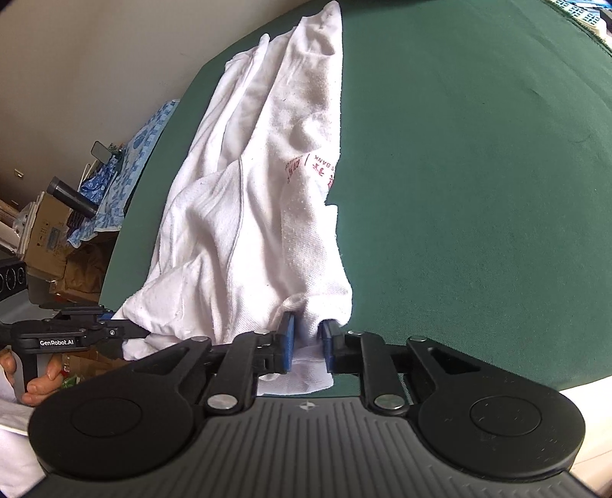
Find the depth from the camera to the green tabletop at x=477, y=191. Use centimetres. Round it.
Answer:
Somewhere near 15 centimetres.
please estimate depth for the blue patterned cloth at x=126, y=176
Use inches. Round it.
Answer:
It's 25 inches away.
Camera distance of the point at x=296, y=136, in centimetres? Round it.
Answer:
24 centimetres, roughly.
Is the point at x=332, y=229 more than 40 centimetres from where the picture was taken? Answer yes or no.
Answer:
no
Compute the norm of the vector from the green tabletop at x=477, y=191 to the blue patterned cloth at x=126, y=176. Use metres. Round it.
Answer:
I'd say 0.77 metres.
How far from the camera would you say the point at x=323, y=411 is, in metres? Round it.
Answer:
That's 0.05 metres.
